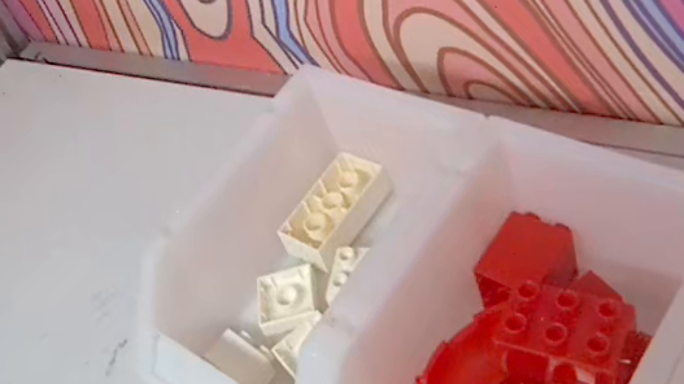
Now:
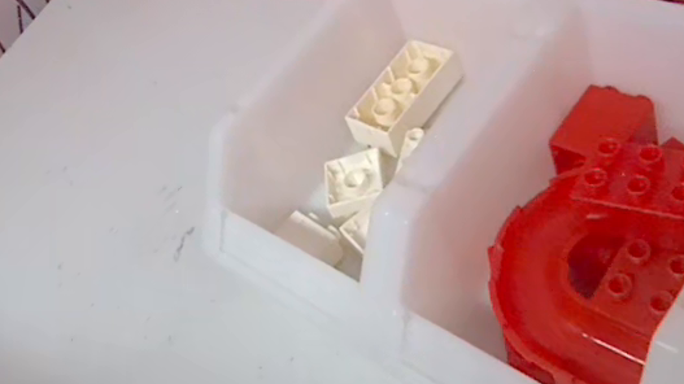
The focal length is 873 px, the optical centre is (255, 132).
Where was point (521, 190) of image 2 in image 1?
[446, 322]
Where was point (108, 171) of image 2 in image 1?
[40, 275]
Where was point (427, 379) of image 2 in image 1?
out of view
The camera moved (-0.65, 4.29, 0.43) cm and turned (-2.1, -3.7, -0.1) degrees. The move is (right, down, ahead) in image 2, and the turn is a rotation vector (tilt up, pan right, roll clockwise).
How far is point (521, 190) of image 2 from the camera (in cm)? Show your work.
In image 1: (446, 322)
Lens distortion: small, but non-square pixels can throw off triangulation
Estimated depth: about 41.0 cm
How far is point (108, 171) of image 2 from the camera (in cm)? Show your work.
In image 1: (40, 275)
Lens distortion: small, but non-square pixels can throw off triangulation
Estimated depth: about 60.7 cm
